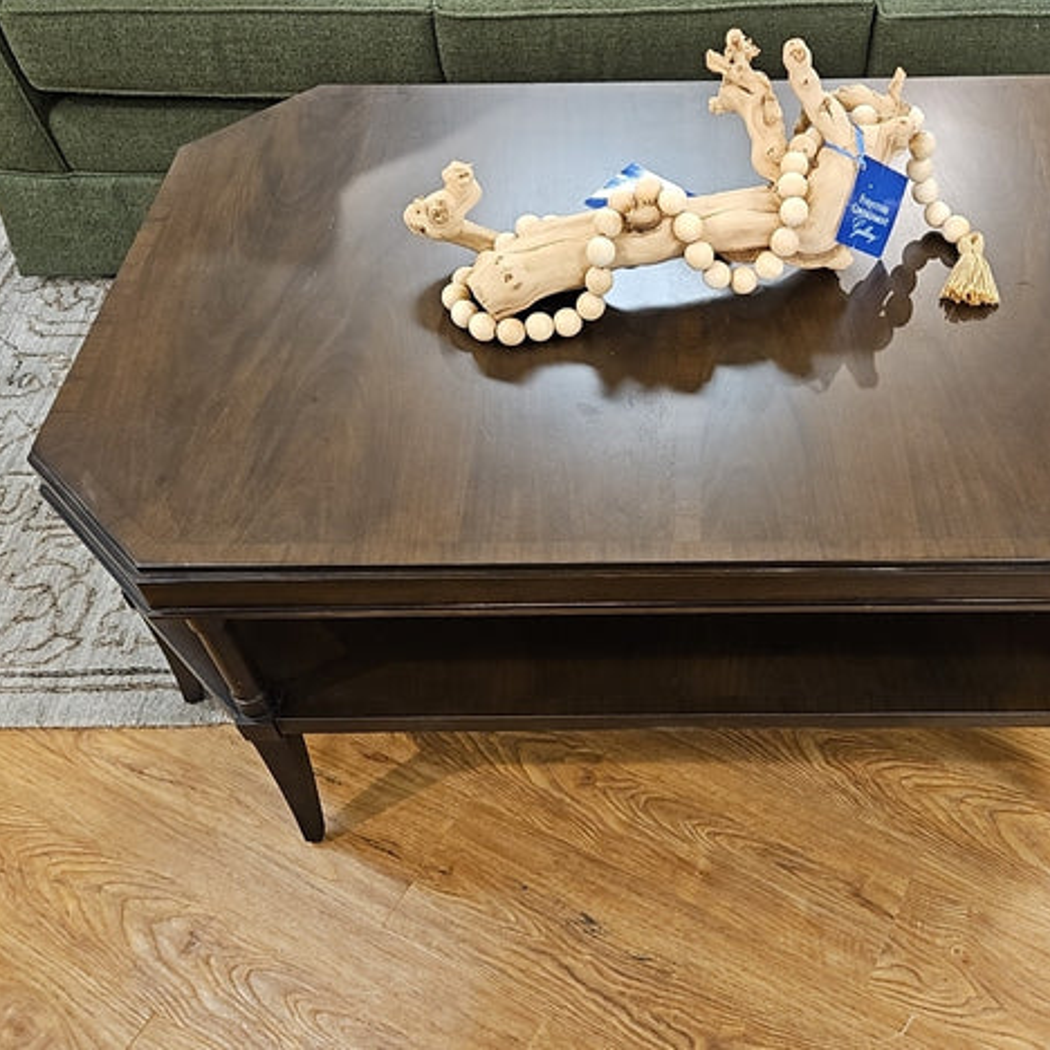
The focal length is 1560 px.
> I want to know how far the table leg seen at 263,725 is from the camera. Report lengths in cm. Roughly is fine.
158
